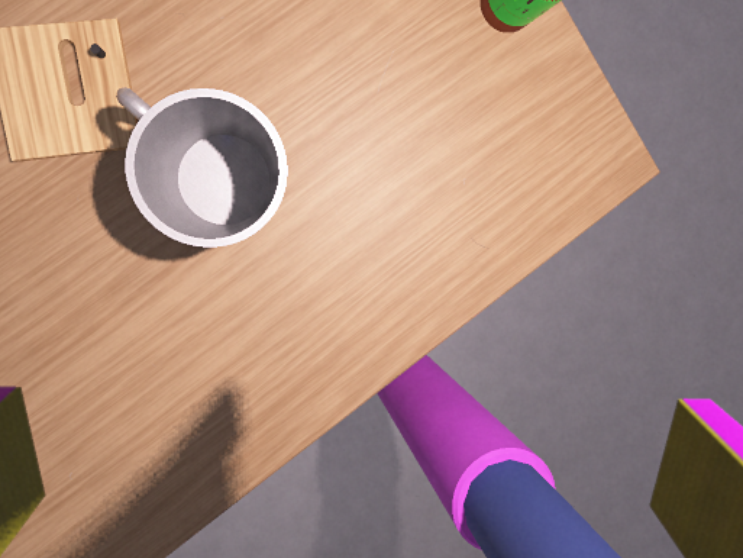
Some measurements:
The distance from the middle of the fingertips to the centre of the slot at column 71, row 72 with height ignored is 7.6 inches.
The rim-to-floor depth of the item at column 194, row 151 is 4.0 inches.
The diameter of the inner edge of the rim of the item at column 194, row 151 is 2.9 inches.
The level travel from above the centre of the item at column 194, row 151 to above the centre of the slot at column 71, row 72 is 4.7 inches.
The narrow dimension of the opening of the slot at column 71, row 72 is 0.4 inches.
